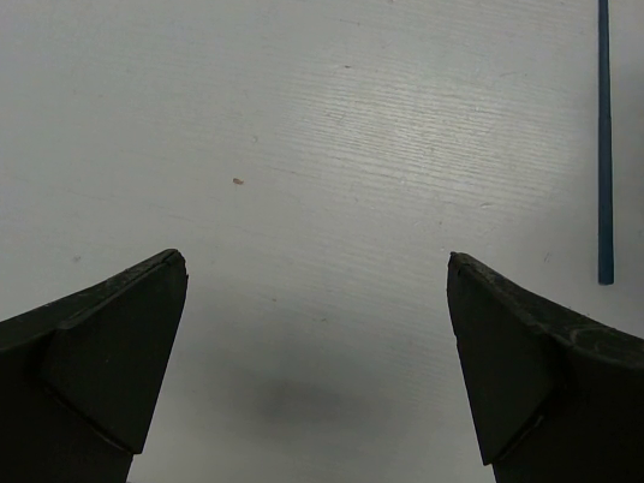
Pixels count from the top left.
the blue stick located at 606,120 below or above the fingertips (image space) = Above.
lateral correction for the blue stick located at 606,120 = Right by 0.174 m.
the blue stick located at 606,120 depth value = 0.288 m.
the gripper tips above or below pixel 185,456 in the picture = Above.
